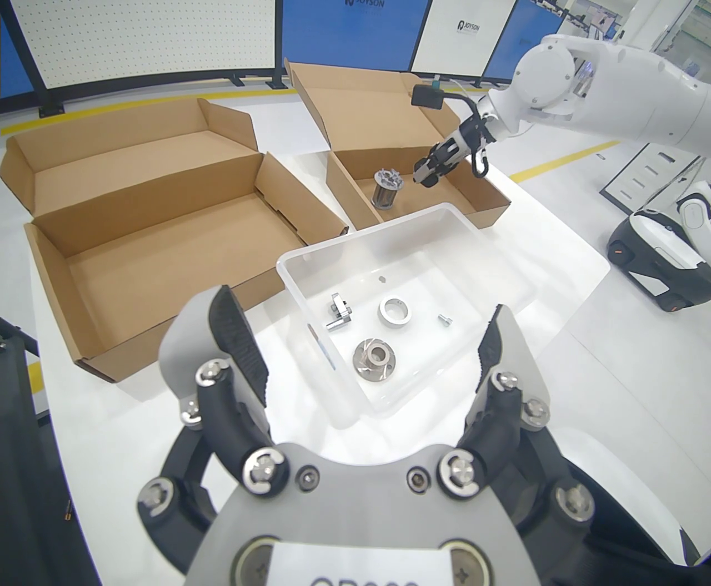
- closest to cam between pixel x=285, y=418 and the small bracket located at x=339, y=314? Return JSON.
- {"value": "pixel x=285, y=418"}
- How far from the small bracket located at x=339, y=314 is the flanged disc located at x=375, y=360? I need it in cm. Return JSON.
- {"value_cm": 7.8}
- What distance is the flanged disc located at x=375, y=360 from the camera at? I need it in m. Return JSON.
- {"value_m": 0.351}
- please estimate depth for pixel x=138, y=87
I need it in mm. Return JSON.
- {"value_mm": 1440}
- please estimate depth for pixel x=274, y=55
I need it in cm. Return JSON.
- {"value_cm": 173.9}
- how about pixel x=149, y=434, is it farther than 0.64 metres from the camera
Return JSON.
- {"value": false}
